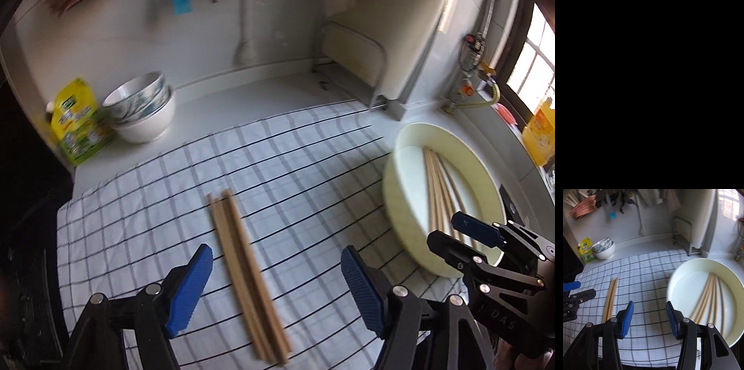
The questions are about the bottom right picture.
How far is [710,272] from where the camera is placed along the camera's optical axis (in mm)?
283

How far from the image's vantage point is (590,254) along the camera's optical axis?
0.462 m

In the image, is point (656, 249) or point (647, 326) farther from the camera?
point (656, 249)

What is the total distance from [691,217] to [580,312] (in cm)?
64.0

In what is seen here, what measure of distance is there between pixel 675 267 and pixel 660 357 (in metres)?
0.330

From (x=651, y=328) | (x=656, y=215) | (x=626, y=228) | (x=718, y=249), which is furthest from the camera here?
(x=626, y=228)

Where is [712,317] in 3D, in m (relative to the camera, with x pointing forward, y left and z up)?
(0.188, -0.175, -0.108)

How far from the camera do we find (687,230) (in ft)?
1.048

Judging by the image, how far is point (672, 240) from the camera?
49.9cm

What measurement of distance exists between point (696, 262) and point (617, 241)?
482 mm

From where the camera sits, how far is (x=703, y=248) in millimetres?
361

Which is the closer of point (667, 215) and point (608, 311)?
point (608, 311)

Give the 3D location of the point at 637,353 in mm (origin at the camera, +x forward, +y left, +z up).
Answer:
(169, 42, -205)

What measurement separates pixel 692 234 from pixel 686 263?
6.19 inches

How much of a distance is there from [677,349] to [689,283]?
0.678 ft

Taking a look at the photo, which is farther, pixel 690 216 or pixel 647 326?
pixel 690 216

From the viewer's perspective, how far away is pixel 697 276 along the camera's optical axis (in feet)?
0.929

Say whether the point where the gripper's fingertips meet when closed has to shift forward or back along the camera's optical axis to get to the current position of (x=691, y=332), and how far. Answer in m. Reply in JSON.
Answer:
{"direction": "back", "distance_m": 0.070}

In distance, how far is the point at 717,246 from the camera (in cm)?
31.4

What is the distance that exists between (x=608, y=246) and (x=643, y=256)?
207mm

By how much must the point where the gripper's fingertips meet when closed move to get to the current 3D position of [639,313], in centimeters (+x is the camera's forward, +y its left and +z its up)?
(12.4, 3.8, -6.3)

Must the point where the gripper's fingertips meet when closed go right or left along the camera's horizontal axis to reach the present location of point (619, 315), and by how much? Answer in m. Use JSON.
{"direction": "left", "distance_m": 0.033}

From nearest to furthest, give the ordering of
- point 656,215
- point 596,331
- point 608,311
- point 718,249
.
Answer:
1. point 596,331
2. point 608,311
3. point 718,249
4. point 656,215

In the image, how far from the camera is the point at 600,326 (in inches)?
2.53

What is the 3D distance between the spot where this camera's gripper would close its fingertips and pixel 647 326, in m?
0.135

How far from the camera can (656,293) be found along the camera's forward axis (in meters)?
0.289

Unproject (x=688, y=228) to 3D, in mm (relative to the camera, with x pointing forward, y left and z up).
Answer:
(311, -156, 226)
